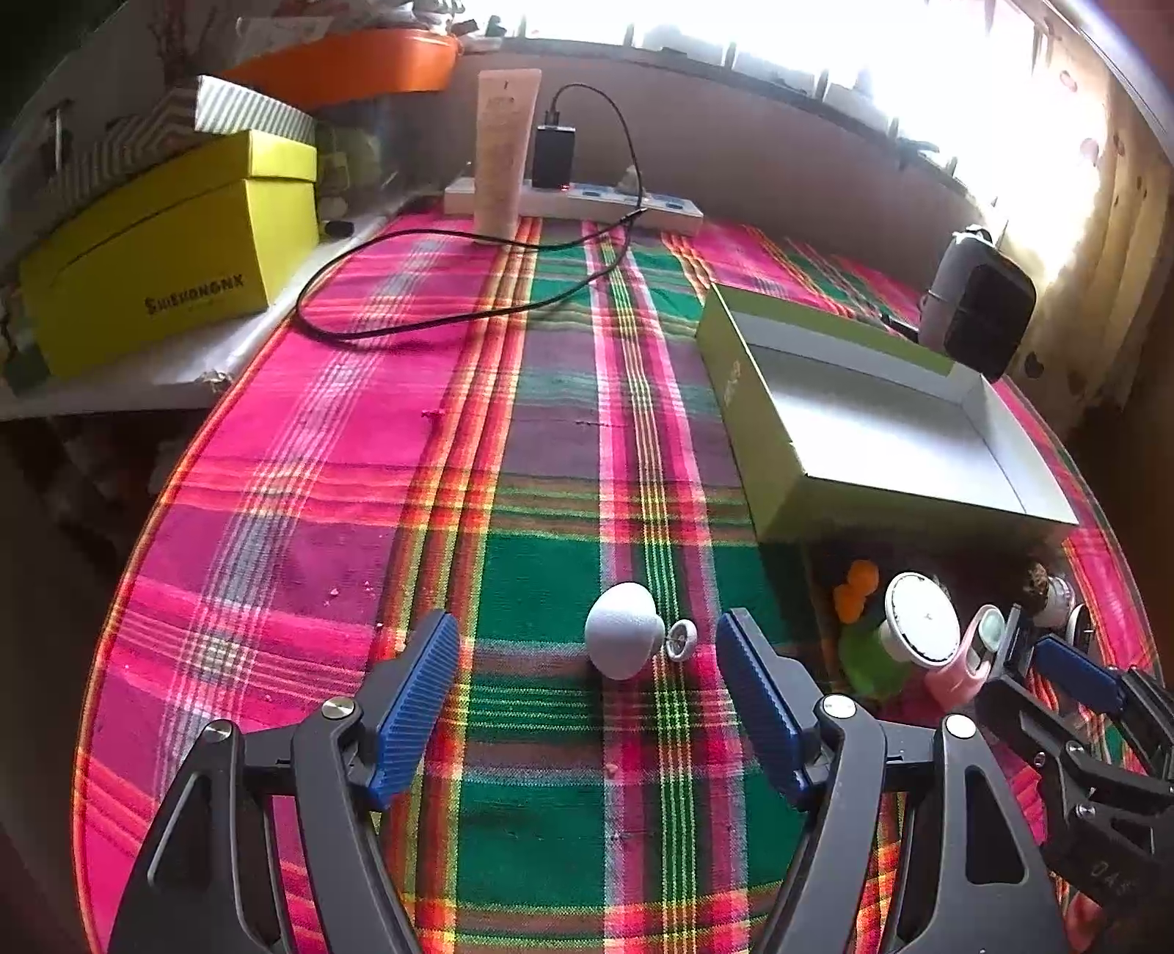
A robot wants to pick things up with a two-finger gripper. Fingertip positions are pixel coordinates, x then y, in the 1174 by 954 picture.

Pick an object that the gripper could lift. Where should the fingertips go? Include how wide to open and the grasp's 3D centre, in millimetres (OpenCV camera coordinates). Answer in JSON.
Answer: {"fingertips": [[550, 608], [688, 678]], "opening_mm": 44, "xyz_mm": [9, 41, 121]}

